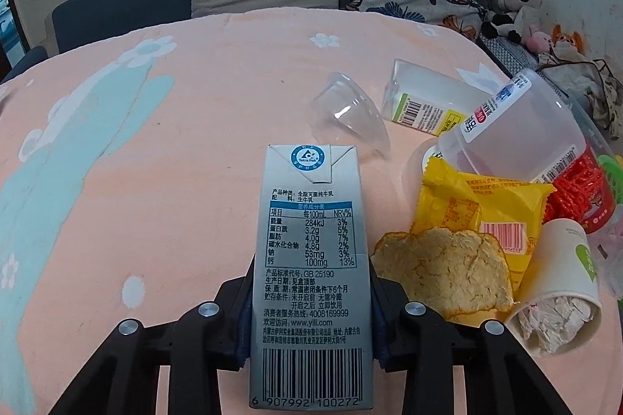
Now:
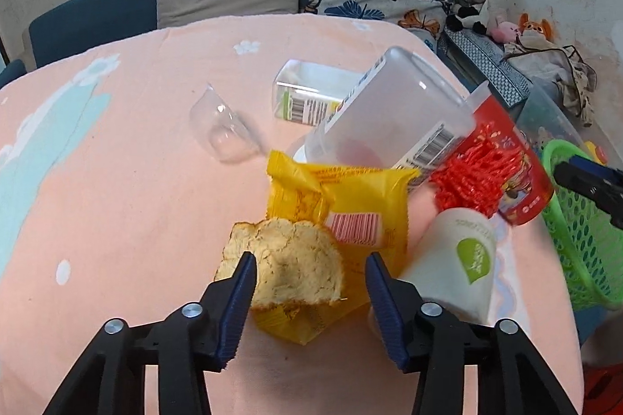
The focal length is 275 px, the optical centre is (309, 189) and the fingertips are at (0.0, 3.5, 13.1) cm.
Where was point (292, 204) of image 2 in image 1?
[441, 213]
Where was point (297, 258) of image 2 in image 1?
[449, 268]
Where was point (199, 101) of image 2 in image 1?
[325, 91]
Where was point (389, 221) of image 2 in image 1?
[532, 230]
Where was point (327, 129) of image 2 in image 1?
[468, 139]
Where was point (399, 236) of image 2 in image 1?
[535, 244]
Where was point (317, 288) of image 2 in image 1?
[472, 296]
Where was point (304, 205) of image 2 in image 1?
[455, 214]
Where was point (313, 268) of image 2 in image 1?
[467, 277]
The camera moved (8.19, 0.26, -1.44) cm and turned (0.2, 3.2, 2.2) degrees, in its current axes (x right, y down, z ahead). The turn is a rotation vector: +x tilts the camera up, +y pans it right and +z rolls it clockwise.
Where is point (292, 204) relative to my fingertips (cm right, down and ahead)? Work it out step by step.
In image 1: (441, 213)
Lens distortion: too large to triangulate
Depth by eye ≈ 16.5 cm
Right of the camera = (x − centre x) × depth ÷ focal length = (292 − 309) × 16.5 ÷ 275 = -1.0 cm
Down from the camera = (y − centre y) × depth ÷ focal length = (204 − 189) × 16.5 ÷ 275 = 0.9 cm
Offset = (right, down, depth) − fingertips = (-1.0, 0.9, 16.5) − (0.0, 3.5, 13.1) = (-1.0, -2.6, 3.4) cm
Between the fingers? no
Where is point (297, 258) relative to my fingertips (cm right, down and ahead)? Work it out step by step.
In image 1: (449, 268)
Lens distortion: too large to triangulate
Depth by eye ≈ 14.2 cm
Right of the camera = (x − centre x) × depth ÷ focal length = (297 − 309) × 14.2 ÷ 275 = -0.6 cm
Down from the camera = (y − centre y) × depth ÷ focal length = (258 − 189) × 14.2 ÷ 275 = 3.6 cm
Offset = (right, down, depth) − fingertips = (-0.6, 3.6, 14.2) − (0.0, 3.5, 13.1) = (-0.6, 0.1, 1.1) cm
Between the fingers? maybe
